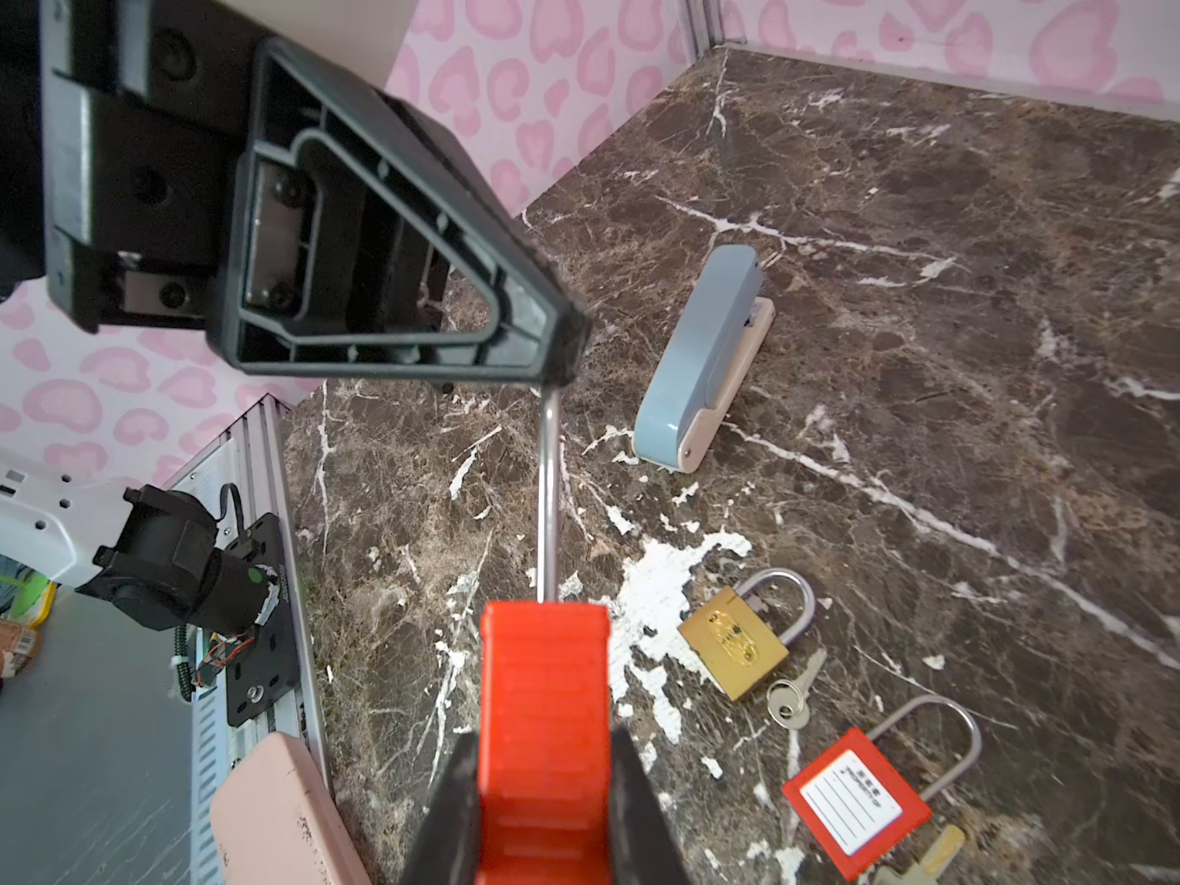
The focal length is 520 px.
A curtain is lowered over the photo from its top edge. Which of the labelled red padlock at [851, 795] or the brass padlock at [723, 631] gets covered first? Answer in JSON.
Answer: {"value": "the brass padlock"}
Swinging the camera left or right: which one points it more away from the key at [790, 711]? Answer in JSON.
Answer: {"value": "left"}
